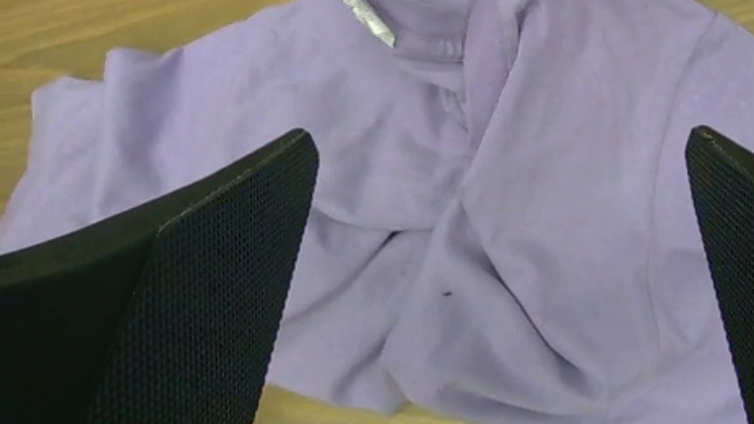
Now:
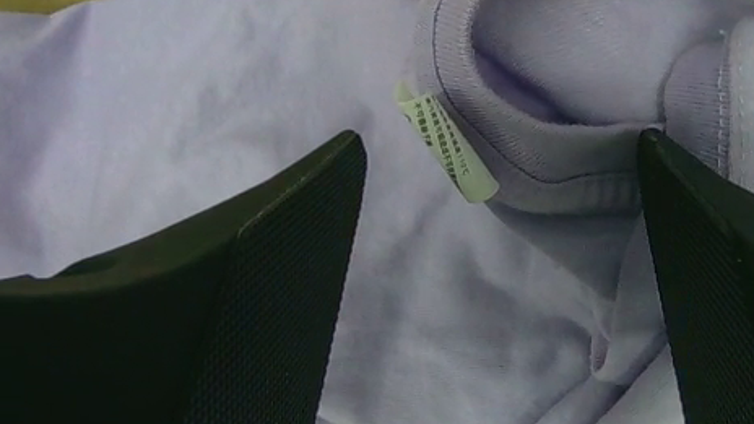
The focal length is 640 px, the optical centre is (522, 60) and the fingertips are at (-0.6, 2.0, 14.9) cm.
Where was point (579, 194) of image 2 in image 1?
[441, 47]
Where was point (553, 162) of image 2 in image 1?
[420, 22]
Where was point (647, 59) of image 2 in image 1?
out of view
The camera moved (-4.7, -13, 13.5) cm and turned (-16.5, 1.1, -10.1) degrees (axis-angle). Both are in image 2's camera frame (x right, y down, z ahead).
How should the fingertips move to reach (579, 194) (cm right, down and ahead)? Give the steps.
In image 1: (441, 47)
Lens distortion: small
With the camera's turn undone = (441, 47) rotated by (16.5, -1.1, 10.1) degrees = (445, -159)
Parallax in y = -159 − 194 = -353 px
Pixels from centre = -159 − 60 = -219 px
Depth = (focal length × move down − pixels from centre × move ahead) ÷ parallax = (640 × (-13) − (-219) × 13.5) ÷ (-353) = (-8320 − (-2956.5)) ÷ (-353) = -5363.5 ÷ (-353) = 15.2 cm
Right of the camera = (x − centre x) × depth ÷ focal length = (579 − 522) × 15.2 ÷ 640 = 1.4 cm
Down from the camera = (y − centre y) × depth ÷ focal length = (194 − 60) × 15.2 ÷ 640 = 3.2 cm
Offset = (right, down, depth) − fingertips = (1.4, 3.2, 15.2) − (-0.6, 2.0, 14.9) = (2.0, 1.2, 0.3) cm
Between the fingers? maybe
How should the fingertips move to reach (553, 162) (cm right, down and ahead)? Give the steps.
In image 1: (420, 22)
Lens distortion: small
With the camera's turn undone = (420, 22) rotated by (16.5, -1.1, 10.1) degrees = (426, -191)
Parallax in y = -191 − 162 = -353 px
Pixels from centre = -191 − 60 = -251 px
Depth = (focal length × move down − pixels from centre × move ahead) ÷ parallax = (640 × (-13) − (-251) × 13.5) ÷ (-353) = (-8320 − (-3388.5)) ÷ (-353) = -4931.5 ÷ (-353) = 14.0 cm
Right of the camera = (x − centre x) × depth ÷ focal length = (553 − 522) × 14.0 ÷ 640 = 0.7 cm
Down from the camera = (y − centre y) × depth ÷ focal length = (162 − 60) × 14.0 ÷ 640 = 2.2 cm
Offset = (right, down, depth) − fingertips = (0.7, 2.2, 14.0) − (-0.6, 2.0, 14.9) = (1.3, 0.2, -0.9) cm
Between the fingers? yes
